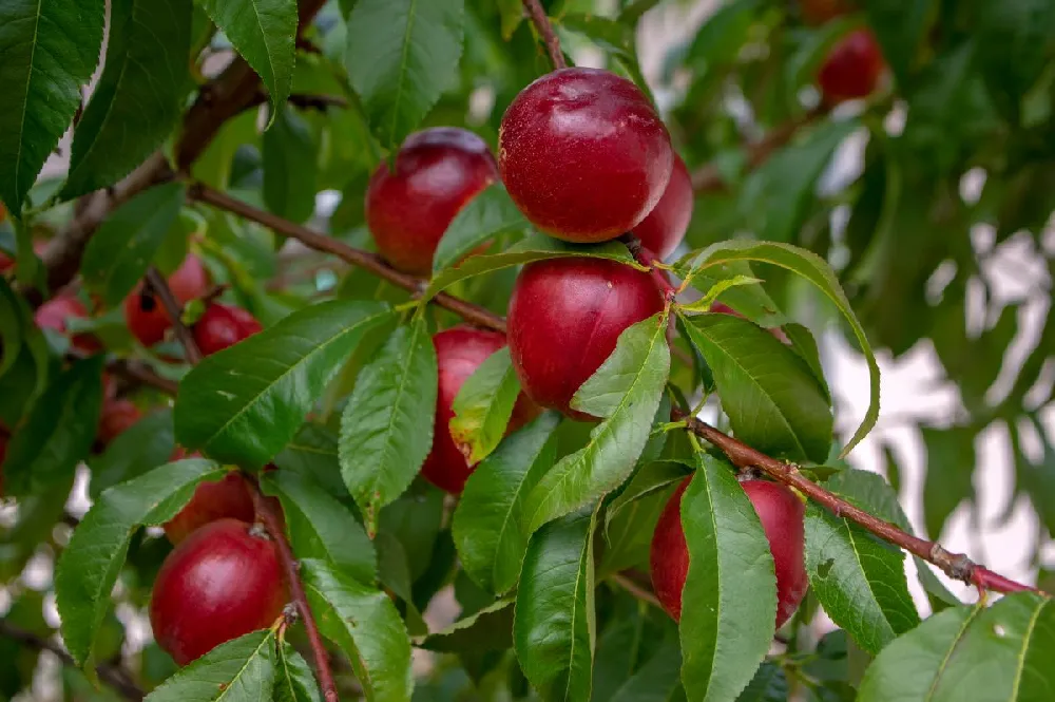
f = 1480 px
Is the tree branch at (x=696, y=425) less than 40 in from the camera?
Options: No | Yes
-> Yes
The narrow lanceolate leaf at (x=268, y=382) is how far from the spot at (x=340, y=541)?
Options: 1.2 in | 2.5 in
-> 2.5 in
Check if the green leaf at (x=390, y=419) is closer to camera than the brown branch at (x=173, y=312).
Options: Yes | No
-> Yes
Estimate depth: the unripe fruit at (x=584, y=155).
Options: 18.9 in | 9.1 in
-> 18.9 in
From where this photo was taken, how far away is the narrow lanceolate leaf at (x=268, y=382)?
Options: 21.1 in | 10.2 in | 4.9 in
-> 21.1 in
